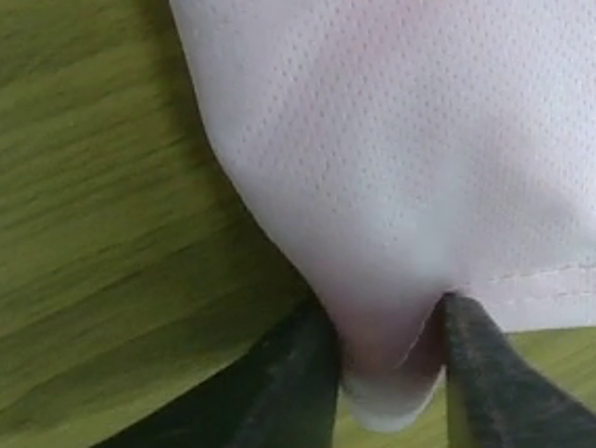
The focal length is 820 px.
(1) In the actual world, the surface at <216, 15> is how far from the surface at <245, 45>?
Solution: 0.2 inches
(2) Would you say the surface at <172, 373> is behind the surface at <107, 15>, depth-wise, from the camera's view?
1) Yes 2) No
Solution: 1) Yes
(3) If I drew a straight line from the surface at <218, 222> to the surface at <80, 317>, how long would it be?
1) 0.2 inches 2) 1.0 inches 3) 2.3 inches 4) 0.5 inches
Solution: 2) 1.0 inches
